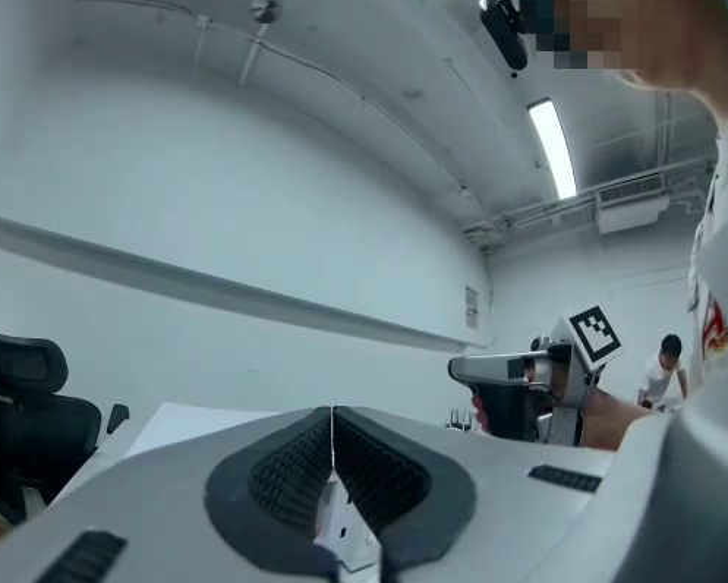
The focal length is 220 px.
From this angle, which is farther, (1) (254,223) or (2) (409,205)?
(2) (409,205)

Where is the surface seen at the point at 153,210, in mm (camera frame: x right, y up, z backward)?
(-1071, 446, -808)

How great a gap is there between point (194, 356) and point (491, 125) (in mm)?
2995

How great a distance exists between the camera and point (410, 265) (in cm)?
209.0

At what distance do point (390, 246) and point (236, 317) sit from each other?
1363mm

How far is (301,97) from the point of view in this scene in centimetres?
144.1

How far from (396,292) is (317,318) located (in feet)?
2.400

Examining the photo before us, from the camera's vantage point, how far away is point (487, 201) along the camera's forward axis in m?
2.703

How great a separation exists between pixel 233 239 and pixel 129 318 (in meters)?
0.723

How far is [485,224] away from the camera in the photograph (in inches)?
112.42

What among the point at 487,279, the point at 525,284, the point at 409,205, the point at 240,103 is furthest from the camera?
the point at 487,279

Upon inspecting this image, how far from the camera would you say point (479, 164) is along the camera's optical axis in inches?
86.21

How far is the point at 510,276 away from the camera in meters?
3.168

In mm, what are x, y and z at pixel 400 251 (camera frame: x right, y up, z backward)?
(336, 367, -2018)

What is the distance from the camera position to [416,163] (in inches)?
83.48

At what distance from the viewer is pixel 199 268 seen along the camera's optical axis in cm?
95.0

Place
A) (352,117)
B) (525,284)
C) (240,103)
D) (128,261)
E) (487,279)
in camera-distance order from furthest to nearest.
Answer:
1. (487,279)
2. (525,284)
3. (352,117)
4. (240,103)
5. (128,261)

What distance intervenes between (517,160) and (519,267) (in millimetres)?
1613

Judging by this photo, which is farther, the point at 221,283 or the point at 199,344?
the point at 221,283

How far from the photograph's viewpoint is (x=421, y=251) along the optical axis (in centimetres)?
224.8

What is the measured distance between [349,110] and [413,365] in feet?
7.838

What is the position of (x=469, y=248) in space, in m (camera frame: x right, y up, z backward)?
(1.533, 0.627, -3.111)

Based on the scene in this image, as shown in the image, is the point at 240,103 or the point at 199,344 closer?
the point at 199,344
